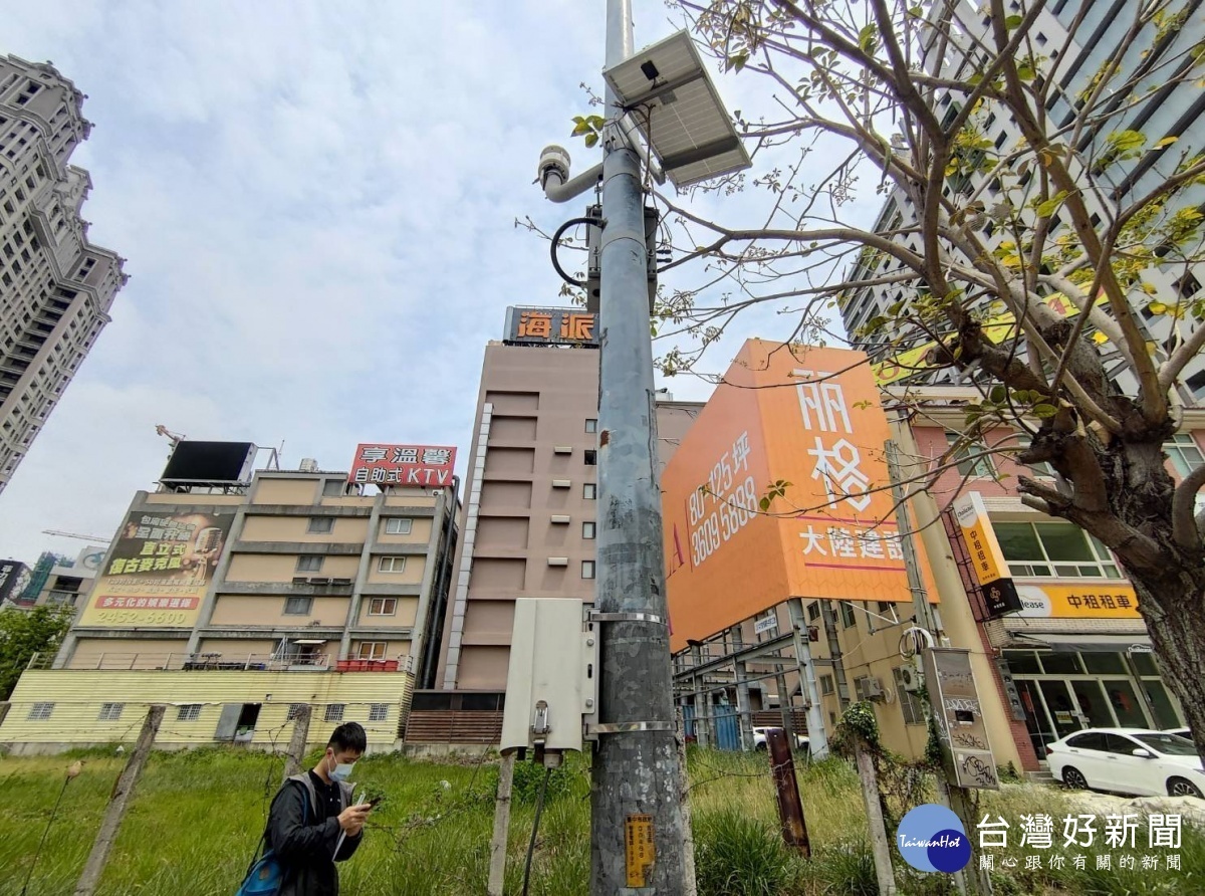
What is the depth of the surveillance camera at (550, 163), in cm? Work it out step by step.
Endpoints: (543, 147), (543, 185)
Real span ≈ 27.4 cm
Apparent span = 185 - 147 = 38 px
Focal length ≈ 550 px
Distance from the camera = focal length * real span / apparent span = 550 * 27.4 / 38 = 396.6 cm
